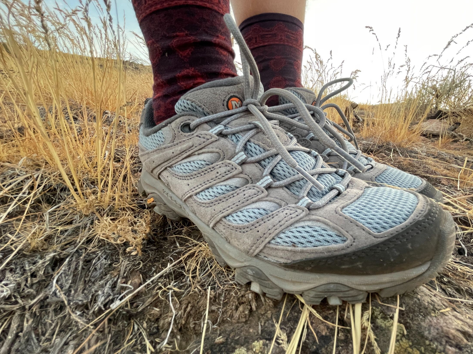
Q: depth from camera for the dark maroon sock at (x=276, y=48)
Give it in mm.
A: I'd estimate 357 millimeters.
Q: Give me the depth of the shoe toe cap at (x=391, y=246). Give it in mm.
A: It's about 180 millimeters away.
Q: Under 140 millimeters from the camera, the gray suede hiking shoe at (x=284, y=200)? Answer yes or no.
A: No
Q: I need to know which is nearer the camera, pixel (x=238, y=91) or the sock cuff at (x=272, y=30).
A: Pixel (x=238, y=91) is closer to the camera.
Q: Depth reading at pixel (x=292, y=21)? Give it in mm.
A: Approximately 364 millimeters.
